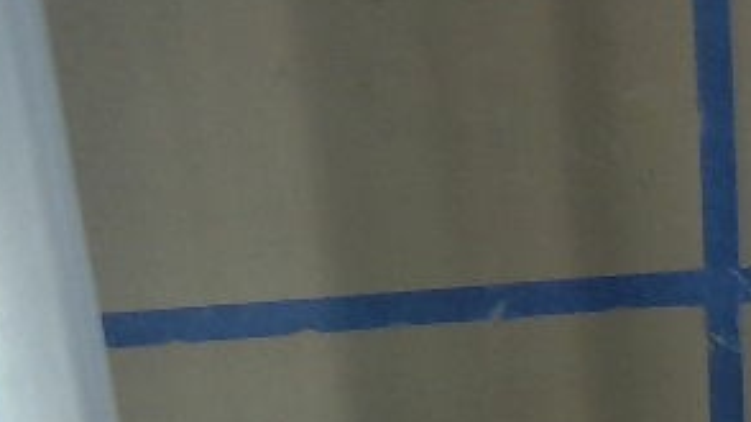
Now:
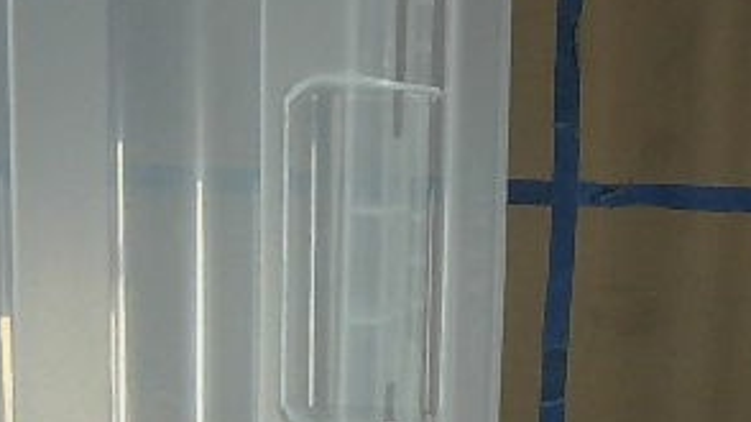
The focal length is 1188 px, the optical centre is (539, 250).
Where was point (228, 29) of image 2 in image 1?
out of view
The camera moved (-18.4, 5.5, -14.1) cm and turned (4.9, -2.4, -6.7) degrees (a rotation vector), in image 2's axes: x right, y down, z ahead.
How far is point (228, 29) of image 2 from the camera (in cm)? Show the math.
Same point in image 1: out of view, so can't triangulate
Depth ≈ 39.9 cm
